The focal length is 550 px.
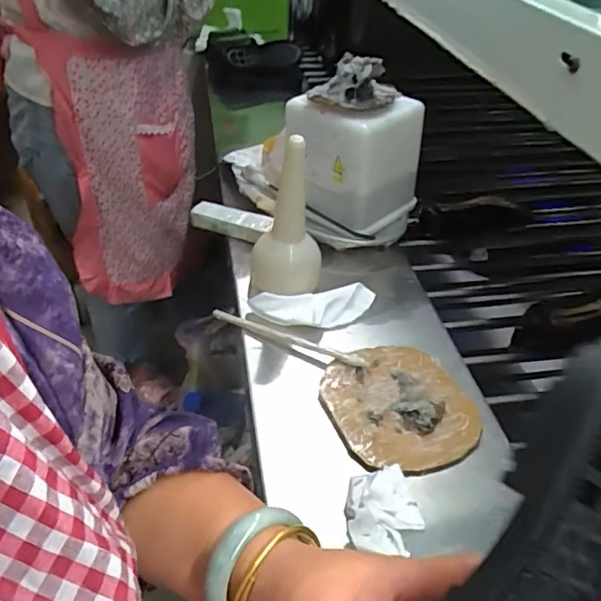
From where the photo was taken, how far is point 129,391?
14.75 inches

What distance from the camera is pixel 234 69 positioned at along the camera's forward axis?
4.526ft

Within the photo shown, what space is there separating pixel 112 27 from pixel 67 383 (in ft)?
2.32

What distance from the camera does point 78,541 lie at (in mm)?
236

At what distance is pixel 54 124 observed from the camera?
37.24 inches

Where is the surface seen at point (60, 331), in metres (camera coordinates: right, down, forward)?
(-0.121, 0.015, 0.279)

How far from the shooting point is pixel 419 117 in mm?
746

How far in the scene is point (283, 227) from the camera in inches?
26.50

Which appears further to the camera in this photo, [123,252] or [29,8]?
[123,252]

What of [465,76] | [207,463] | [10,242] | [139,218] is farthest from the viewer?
[139,218]

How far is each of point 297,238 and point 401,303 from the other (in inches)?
6.62

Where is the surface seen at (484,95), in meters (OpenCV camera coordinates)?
(0.194, -0.216, 0.584)

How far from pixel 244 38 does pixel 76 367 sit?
1.33 metres

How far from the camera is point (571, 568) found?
202 mm

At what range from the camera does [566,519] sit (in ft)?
0.65

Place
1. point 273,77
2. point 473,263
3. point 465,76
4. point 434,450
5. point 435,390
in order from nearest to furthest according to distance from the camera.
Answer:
point 434,450, point 435,390, point 465,76, point 473,263, point 273,77

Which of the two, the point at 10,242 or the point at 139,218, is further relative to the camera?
the point at 139,218

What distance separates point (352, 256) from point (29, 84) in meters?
0.63

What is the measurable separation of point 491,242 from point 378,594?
24.06 inches

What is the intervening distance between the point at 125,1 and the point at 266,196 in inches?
13.23

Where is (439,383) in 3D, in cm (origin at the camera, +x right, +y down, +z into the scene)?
(14.8, 8.8, 58.8)

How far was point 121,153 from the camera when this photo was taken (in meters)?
1.00

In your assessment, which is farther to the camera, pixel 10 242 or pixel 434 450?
pixel 434 450
